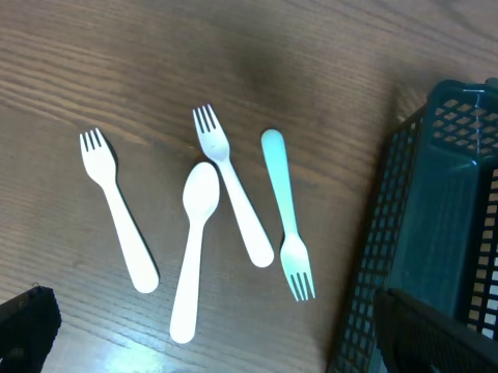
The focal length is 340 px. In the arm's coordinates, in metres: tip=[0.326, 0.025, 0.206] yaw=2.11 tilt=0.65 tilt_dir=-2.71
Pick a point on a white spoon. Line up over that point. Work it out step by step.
White spoon: pixel (201, 187)
Where the gripper would land: (190, 268)
Gap right in the image ≈ 0.008 m
Gap up in the image ≈ 0.074 m
Image right, in the arm's axes = (cos(yaw), sin(yaw)) = (cos(2.11), sin(2.11)) = (-0.513, 0.858)
Image up, in the arm's axes = (-sin(yaw), cos(yaw)) = (-0.858, -0.513)
Move = gap right × image right + gap up × image up = 0.008 × (-0.513, 0.858) + 0.074 × (-0.858, -0.513) = (-0.068, -0.031) m
Goal = tip + move = (0.326, 0.025) + (-0.068, -0.031) = (0.258, -0.006) m
Length of the move = √((-0.068)² + (-0.031)²) = 0.075 m
Lined up to begin with (within 0.02 m)? 0.075 ≥ 0.02, so no
